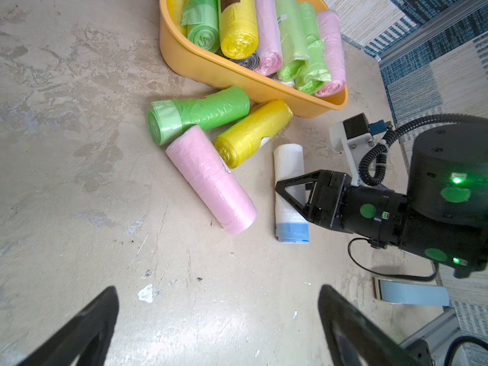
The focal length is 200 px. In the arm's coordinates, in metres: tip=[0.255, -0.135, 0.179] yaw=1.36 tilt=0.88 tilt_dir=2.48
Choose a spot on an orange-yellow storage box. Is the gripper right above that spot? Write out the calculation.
Orange-yellow storage box: pixel (208, 67)
Spot straight below the gripper: (153, 265)
Offset right in the image ≈ 0.039 m
Offset up in the image ≈ 0.228 m
Image right, in the arm's axes = (cos(yaw), sin(yaw)) = (cos(1.36), sin(1.36)) = (0.209, 0.978)
Image up, in the arm's axes = (-sin(yaw), cos(yaw)) = (-0.978, 0.209)
Move = offset right × image right + offset up × image up = 0.039 × (0.209, 0.978) + 0.228 × (-0.978, 0.209) = (-0.215, 0.086) m
Target = tip + move = (0.255, -0.135) + (-0.215, 0.086) = (0.040, -0.049) m
Distance to move = √((-0.215)² + 0.086²) = 0.232 m
Lined up (within 0.02 m)? 0.232 ≥ 0.02, so no
